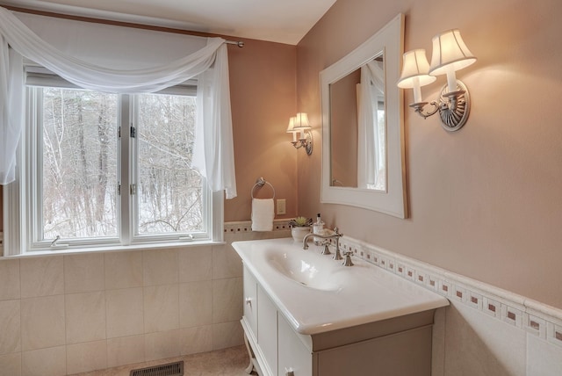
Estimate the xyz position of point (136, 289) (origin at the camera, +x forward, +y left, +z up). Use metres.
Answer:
(2.12, 1.00, -0.70)

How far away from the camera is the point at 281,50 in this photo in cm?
242

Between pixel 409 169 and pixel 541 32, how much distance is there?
61cm

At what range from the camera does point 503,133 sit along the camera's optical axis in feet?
3.00

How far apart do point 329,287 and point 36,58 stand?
2.12 m

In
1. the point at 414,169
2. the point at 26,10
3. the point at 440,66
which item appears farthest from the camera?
the point at 26,10

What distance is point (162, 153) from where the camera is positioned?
7.28 ft

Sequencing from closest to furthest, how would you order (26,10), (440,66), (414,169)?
(440,66)
(414,169)
(26,10)

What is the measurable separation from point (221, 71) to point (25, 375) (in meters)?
2.36

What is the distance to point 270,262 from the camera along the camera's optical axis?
5.61 ft

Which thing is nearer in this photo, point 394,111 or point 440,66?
point 440,66

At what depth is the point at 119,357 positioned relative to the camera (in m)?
2.10

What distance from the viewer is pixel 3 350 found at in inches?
75.2

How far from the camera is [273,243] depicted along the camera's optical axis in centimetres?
200

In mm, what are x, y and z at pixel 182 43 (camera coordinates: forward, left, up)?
(2131, 687, 1004)

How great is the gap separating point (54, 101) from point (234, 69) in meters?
1.21

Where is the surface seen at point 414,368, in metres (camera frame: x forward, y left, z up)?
(1.12, -0.49, -0.66)

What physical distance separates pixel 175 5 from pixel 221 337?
7.57 feet

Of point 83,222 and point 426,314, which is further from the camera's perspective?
point 83,222

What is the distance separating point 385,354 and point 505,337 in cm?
37

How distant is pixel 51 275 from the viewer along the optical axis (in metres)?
1.97

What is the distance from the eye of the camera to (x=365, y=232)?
1598 millimetres

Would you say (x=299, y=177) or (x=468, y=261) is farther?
(x=299, y=177)
